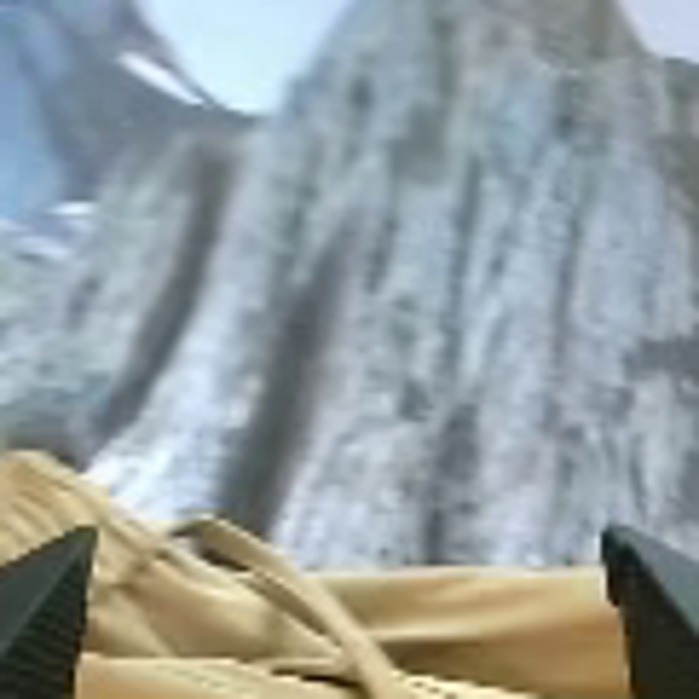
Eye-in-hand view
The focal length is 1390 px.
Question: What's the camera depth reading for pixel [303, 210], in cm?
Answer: approx. 52.0 cm

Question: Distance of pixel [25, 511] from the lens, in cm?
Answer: approx. 39.2 cm

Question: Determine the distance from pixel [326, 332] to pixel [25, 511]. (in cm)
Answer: approx. 15.1 cm

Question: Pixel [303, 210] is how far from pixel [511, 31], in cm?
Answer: approx. 11.8 cm

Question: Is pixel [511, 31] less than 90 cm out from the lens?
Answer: yes

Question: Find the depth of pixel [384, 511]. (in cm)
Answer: approx. 49.0 cm

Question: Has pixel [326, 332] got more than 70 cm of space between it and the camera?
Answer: no

